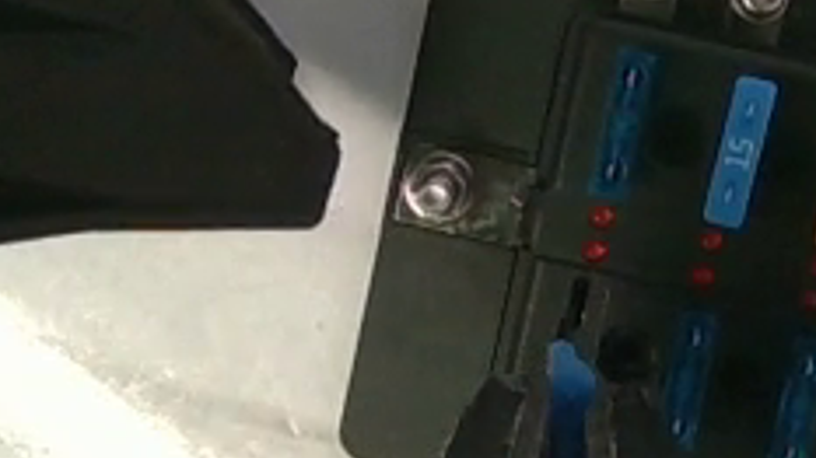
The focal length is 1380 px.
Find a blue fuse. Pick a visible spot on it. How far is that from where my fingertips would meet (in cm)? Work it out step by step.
Where the fingertips would meet: pixel (538, 410), depth ≈ 14.9 cm
Blue fuse: pixel (758, 96), depth ≈ 18.2 cm
Ahead = object depth - fingertip depth = 18.2 - 14.9 = 3.3 cm
Right of the fingertips ≈ 2.8 cm
Down from the fingertips ≈ -3.7 cm
Total distance = √(ahead² + right² + down²) = √(3.3² + 2.8² + (-3.7)²) = 5.7 cm
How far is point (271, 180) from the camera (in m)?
0.166
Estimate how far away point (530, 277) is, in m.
0.195
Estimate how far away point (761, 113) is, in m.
0.182
